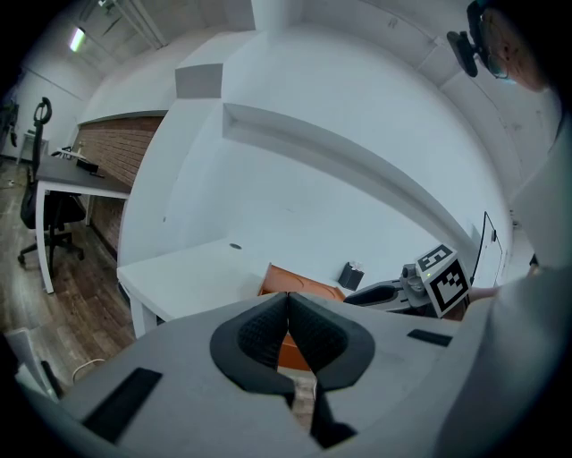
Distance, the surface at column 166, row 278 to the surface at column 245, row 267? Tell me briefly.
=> The distance is about 28.4 cm.
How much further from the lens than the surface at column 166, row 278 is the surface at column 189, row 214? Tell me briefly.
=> Just about 50.4 cm.
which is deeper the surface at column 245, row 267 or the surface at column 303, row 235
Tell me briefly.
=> the surface at column 303, row 235
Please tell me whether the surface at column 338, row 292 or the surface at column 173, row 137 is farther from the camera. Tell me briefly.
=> Looks like the surface at column 173, row 137.
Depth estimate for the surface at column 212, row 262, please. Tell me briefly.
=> 42.2 cm, roughly.
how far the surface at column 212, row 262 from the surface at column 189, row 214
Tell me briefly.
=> ~52.8 cm
